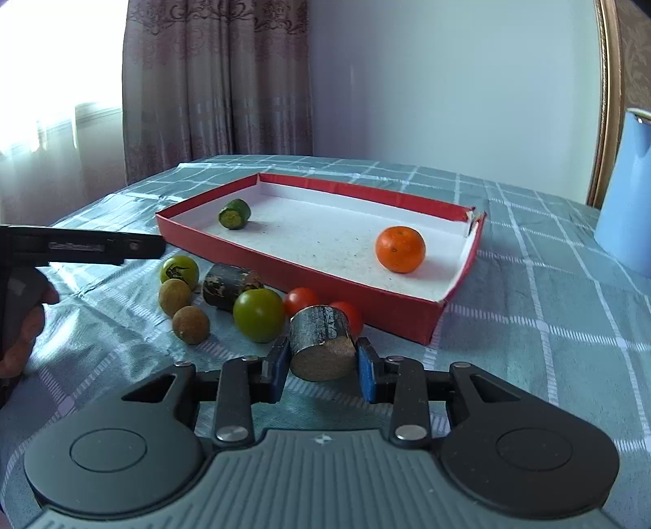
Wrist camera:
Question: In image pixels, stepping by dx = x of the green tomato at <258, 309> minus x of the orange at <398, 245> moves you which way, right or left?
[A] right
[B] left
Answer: [B]

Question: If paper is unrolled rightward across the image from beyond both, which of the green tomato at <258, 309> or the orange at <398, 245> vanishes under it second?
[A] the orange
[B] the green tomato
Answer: [A]

